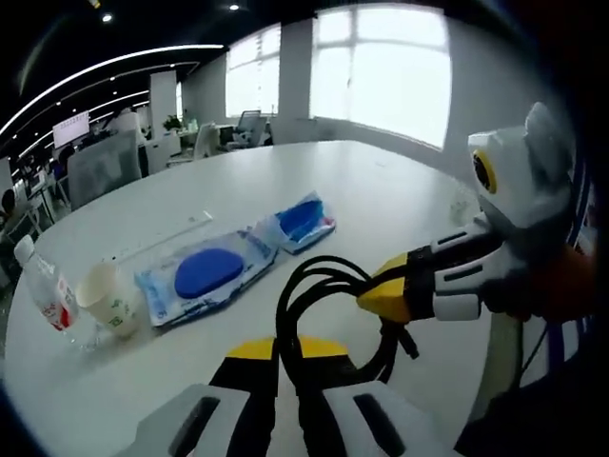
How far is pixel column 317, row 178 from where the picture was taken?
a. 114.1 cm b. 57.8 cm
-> b.
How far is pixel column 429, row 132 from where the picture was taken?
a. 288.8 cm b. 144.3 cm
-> b.
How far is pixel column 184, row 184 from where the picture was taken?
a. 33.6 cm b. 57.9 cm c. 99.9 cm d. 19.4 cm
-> b.
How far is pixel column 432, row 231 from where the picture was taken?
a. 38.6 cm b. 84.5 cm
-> a.
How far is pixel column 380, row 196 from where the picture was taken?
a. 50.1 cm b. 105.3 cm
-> a.
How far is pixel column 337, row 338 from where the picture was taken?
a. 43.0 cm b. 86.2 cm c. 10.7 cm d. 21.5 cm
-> d.
